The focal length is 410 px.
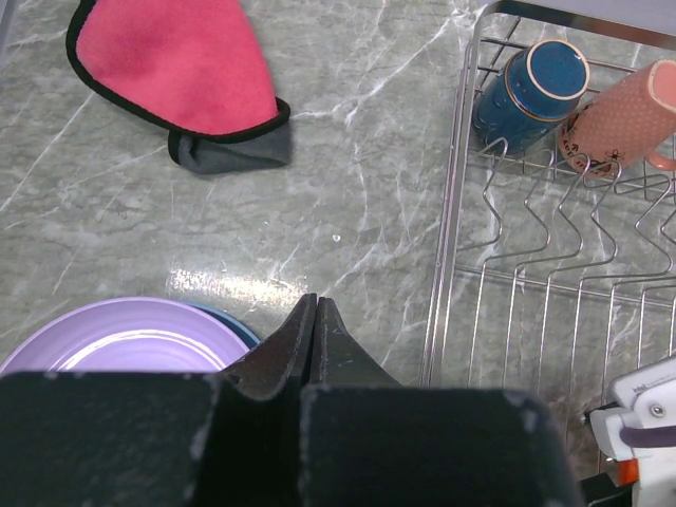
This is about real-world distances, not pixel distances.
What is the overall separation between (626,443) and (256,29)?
432mm

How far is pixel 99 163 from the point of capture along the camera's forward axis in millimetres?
367

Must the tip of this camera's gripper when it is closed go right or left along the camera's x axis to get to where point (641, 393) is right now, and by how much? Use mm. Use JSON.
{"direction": "right", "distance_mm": 151}

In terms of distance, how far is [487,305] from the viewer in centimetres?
37.9

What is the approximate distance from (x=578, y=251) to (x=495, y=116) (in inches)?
6.21

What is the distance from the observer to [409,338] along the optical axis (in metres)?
0.367

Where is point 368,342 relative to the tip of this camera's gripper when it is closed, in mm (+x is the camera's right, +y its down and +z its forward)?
(34, 58, 214)

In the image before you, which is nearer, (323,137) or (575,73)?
(575,73)

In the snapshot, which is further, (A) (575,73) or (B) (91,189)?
(B) (91,189)

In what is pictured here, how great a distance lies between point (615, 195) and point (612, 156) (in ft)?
0.260

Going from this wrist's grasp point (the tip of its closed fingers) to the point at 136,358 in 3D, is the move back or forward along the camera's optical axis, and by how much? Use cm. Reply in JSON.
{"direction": "forward", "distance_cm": 15.3}

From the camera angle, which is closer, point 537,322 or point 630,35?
point 630,35

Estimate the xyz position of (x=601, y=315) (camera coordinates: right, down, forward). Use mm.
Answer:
(251, 56, 388)

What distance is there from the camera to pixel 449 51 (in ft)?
1.371

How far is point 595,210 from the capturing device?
1.327 ft

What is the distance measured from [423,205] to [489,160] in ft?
0.273

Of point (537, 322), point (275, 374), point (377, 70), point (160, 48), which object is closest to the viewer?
point (275, 374)

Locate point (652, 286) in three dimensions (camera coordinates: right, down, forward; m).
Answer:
(0.306, 0.030, 0.397)

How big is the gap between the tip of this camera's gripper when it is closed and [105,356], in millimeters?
227

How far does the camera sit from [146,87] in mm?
349

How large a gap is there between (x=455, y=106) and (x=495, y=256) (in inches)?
5.99

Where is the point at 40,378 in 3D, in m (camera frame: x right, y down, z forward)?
(-0.024, 0.010, 0.034)

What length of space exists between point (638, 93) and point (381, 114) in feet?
0.675

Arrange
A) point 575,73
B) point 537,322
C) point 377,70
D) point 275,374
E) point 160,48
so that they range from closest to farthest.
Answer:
point 275,374 → point 575,73 → point 160,48 → point 537,322 → point 377,70

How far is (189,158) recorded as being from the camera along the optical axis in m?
0.354

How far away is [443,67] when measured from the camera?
41.4 cm

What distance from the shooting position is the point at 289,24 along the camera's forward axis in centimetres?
40.6
